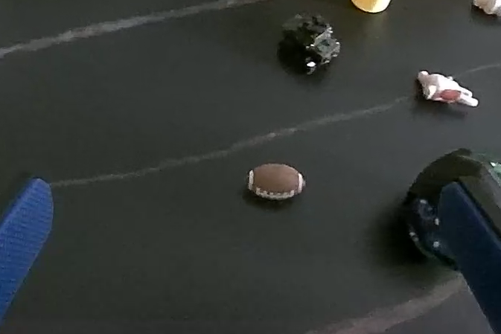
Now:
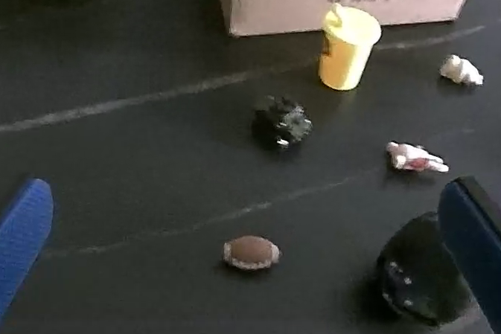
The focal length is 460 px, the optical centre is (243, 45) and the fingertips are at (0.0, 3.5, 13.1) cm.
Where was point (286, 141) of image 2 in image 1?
[314, 63]
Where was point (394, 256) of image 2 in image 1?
[424, 193]
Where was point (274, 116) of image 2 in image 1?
[302, 36]
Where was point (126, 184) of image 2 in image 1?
[147, 106]
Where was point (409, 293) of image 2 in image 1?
[437, 235]
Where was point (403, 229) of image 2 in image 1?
[432, 165]
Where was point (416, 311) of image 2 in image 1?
[443, 254]
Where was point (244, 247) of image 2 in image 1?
[269, 175]
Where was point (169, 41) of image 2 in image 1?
out of view
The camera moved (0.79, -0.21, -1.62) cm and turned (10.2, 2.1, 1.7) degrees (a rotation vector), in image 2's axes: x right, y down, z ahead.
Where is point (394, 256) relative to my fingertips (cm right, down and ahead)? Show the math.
Same point in image 1: (424, 193)
Lens distortion: significant, but it mostly cancels in the depth
Without the rotation = (424, 193) rotated by (-10.2, -2.1, -1.7) degrees = (424, 281)
Shift in x = 424 - 394 = 30 px
Pixels from centre = 424 - 243 = 181 px
Depth = (focal length * move right - pixels from centre * move ahead) / shift = (460 * 0.79 - 181 * (-1.62)) / 30 = (363.4 - (-293.22)) / 30 = 656.62 / 30 = 21.9 cm
Right of the camera: about 8.1 cm
Down from the camera: about 11.3 cm
From the fingertips = (right, down, depth) - fingertips = (8.1, 11.3, 21.9) - (0.0, 3.5, 13.1) = (8.1, 7.8, 8.8) cm
If I closed now, would that point be between the fingertips? no
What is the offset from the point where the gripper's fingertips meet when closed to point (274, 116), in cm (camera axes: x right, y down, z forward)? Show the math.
Same point in image 1: (302, 36)
Lens distortion: too large to triangulate
Depth: about 30.3 cm
Right of the camera = (x - centre x) * depth / focal length = (274 - 243) * 30.3 / 460 = 2.0 cm
Down from the camera = (y - centre y) * depth / focal length = (116 - 45) * 30.3 / 460 = 4.7 cm
From the fingertips = (right, down, depth) - fingertips = (2.0, 4.7, 30.3) - (0.0, 3.5, 13.1) = (2.0, 1.2, 17.2) cm
If I closed now, would that point be between the fingertips? no
